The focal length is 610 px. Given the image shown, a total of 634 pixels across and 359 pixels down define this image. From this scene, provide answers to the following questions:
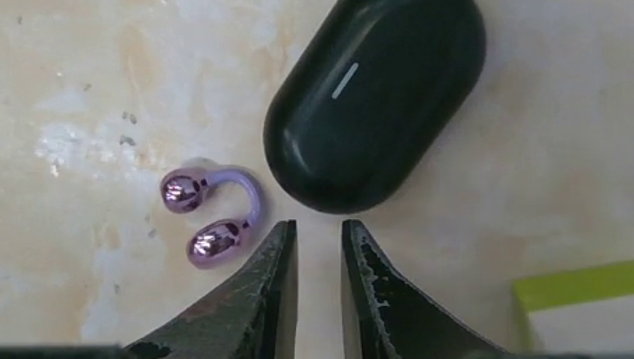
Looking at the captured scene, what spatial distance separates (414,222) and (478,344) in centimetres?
9.3

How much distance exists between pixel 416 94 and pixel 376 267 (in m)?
0.047

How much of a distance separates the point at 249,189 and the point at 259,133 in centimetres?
1.6

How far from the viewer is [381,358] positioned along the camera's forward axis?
74 millimetres

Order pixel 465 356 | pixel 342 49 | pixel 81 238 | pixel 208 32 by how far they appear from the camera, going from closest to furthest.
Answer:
pixel 465 356, pixel 342 49, pixel 208 32, pixel 81 238

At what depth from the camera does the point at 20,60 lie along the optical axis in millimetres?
173

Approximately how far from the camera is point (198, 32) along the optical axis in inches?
6.50

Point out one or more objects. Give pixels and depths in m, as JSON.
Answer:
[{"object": "closed black oval case", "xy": [376, 84], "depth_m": 0.140}]

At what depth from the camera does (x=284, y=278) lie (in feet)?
0.360

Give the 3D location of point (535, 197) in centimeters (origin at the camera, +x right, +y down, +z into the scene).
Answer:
(6.1, 0.5, 16.7)

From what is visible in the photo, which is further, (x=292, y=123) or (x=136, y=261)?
(x=136, y=261)

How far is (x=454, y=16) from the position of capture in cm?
13.7

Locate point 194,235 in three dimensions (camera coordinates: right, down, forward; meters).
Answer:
(-0.036, 0.016, 0.180)

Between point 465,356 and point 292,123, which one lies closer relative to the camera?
point 465,356

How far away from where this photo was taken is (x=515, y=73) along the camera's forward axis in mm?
159

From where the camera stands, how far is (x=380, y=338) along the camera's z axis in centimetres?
8.1

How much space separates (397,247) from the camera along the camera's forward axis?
6.89 inches

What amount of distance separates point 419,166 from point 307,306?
54mm
